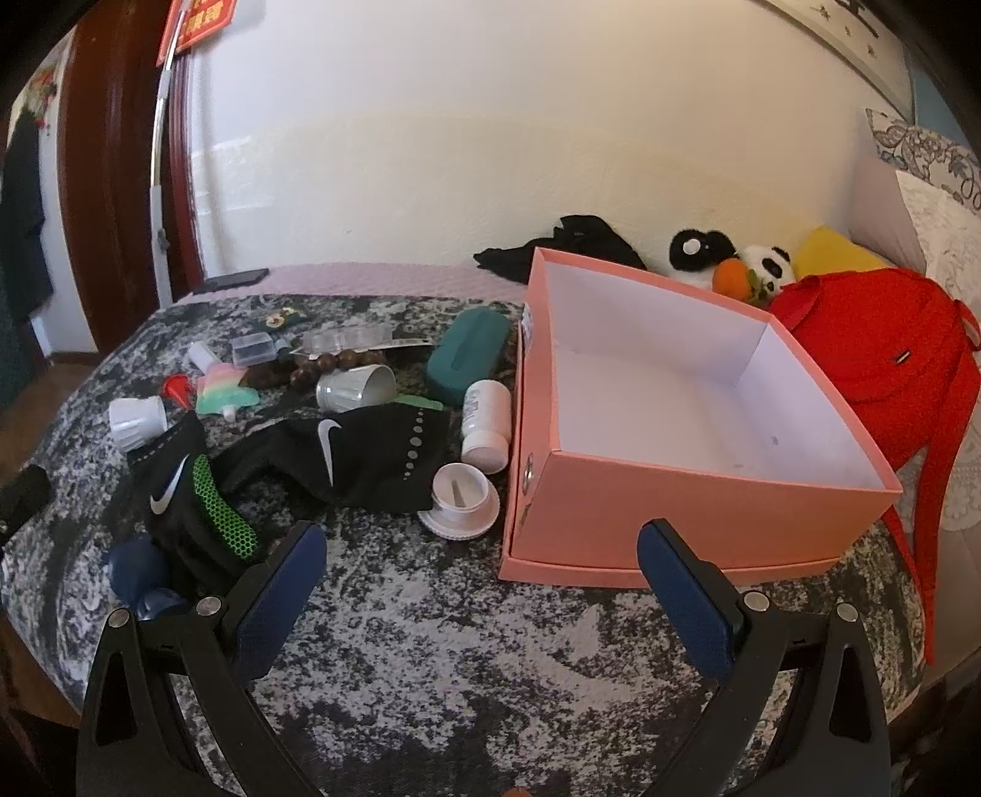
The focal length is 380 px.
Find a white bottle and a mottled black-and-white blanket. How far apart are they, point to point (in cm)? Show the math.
White bottle: pixel (485, 427), depth: about 31.5 cm
Mottled black-and-white blanket: pixel (420, 674), depth: about 19.3 cm
Offset in the image plane: about 15.6 cm
Depth offset = 31.5 - 19.3 = 12.2 cm
Distance = sqrt(offset in the image plane^2 + depth offset^2) = sqrt(15.6^2 + 12.2^2) = 19.8 cm
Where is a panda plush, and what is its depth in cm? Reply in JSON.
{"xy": [767, 264], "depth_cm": 53.6}
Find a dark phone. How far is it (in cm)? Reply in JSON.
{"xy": [246, 278], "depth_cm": 62.8}
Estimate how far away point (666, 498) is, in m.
0.173
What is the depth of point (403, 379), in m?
0.416
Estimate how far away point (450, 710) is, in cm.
17.7
